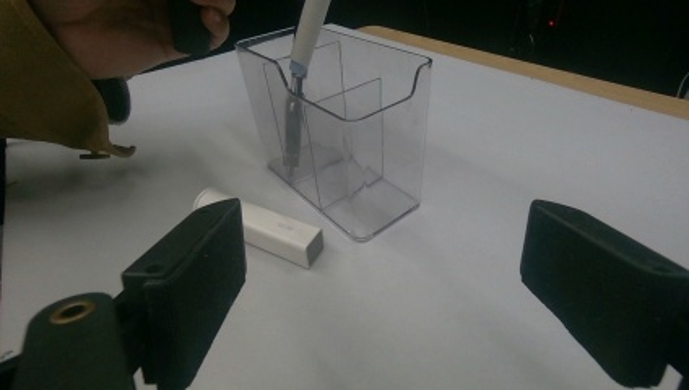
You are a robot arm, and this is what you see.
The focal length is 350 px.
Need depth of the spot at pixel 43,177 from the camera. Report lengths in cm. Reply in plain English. The range from the camera to the spot at pixel 43,177 is 30.9 cm.
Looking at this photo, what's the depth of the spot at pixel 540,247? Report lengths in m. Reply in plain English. The distance between the lens and the spot at pixel 540,247 is 0.085 m.
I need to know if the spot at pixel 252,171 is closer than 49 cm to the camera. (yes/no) yes
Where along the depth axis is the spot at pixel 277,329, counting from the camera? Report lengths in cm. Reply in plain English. From where the picture was taken, the spot at pixel 277,329 is about 18.3 cm away.
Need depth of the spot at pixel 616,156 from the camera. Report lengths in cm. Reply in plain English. The distance from the camera to the spot at pixel 616,156 is 27.5 cm.
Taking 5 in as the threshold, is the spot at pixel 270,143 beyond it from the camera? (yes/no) yes
